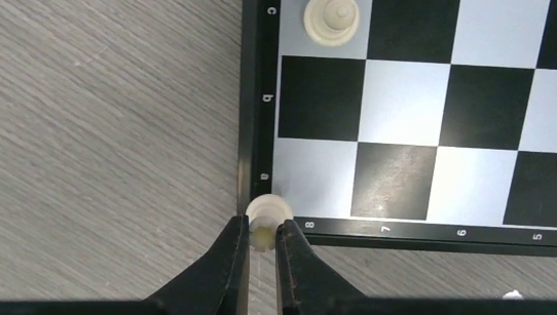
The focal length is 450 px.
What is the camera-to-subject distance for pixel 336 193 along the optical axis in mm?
181

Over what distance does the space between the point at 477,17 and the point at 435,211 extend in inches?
2.98

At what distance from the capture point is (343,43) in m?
0.17

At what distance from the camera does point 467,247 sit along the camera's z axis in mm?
187

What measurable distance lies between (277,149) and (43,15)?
0.11m

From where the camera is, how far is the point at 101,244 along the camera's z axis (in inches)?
8.13

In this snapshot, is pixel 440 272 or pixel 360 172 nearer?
pixel 360 172

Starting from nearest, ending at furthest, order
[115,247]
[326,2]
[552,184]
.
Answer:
1. [326,2]
2. [552,184]
3. [115,247]

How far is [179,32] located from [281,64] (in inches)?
1.82

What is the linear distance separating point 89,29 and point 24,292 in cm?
13.2

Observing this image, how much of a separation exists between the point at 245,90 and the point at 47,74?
0.284 feet

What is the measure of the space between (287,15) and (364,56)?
0.03 m

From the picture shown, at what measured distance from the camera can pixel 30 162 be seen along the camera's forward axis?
19.7 centimetres

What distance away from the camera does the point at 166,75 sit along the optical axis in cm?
18.6

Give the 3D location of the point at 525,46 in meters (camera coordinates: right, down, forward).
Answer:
(0.091, -0.041, 0.165)

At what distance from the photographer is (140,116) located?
7.52 inches

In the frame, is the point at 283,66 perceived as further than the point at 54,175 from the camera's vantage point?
No

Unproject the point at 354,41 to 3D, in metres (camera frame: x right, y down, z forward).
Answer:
(0.028, -0.043, 0.166)

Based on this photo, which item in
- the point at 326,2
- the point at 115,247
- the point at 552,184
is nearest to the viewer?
the point at 326,2

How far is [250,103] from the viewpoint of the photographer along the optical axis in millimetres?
173

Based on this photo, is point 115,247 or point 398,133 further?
point 115,247

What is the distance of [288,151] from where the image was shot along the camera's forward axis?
0.581 ft

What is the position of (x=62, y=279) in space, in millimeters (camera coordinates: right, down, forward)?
(-105, 60, 212)
